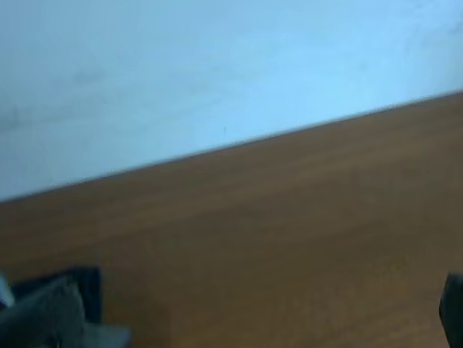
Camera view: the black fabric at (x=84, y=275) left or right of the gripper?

left

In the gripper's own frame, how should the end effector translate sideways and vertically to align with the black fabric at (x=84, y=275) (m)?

left 0.211 / down 0.234

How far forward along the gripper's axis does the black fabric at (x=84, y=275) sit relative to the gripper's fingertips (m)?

0.258

